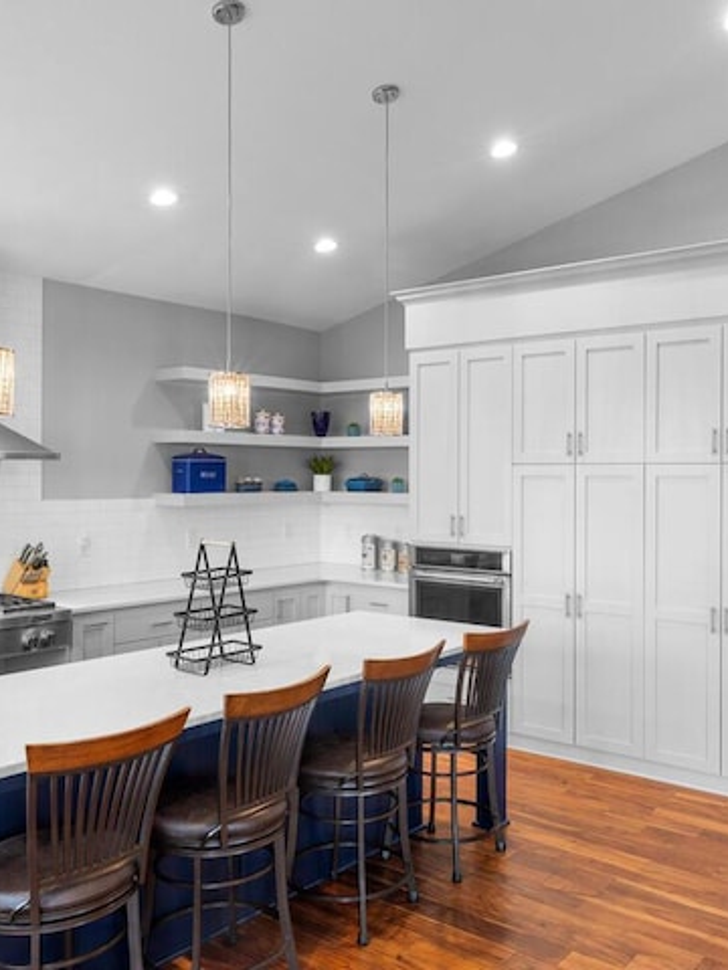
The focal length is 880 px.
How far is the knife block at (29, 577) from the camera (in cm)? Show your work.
Endpoints: (4, 577), (50, 586)
Real span ≈ 27.2 cm
Span in the image = √((50 - 4)² + (586 - 577)²) = 47 px
Depth = focal length × real span / span in the image = 880 × 27.2 / 47 = 509.3 cm
